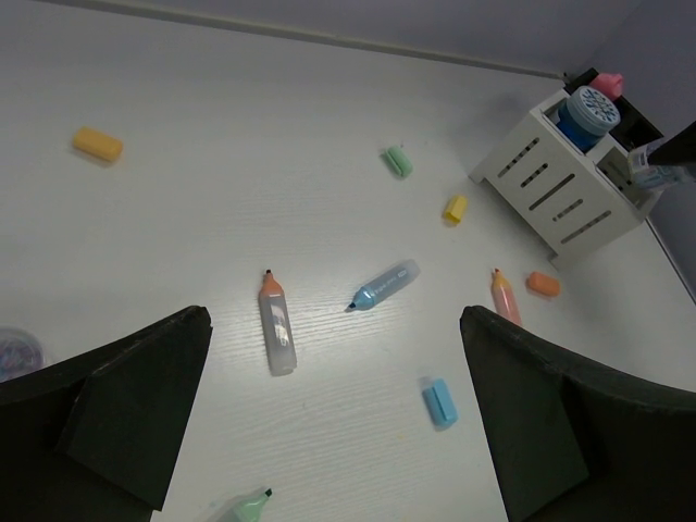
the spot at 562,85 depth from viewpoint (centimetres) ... 85
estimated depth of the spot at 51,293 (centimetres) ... 35
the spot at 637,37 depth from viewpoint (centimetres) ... 78
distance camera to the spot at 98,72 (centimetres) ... 47
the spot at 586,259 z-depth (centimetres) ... 63
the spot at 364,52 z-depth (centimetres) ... 66
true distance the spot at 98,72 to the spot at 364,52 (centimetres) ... 38
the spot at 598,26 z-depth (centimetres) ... 80
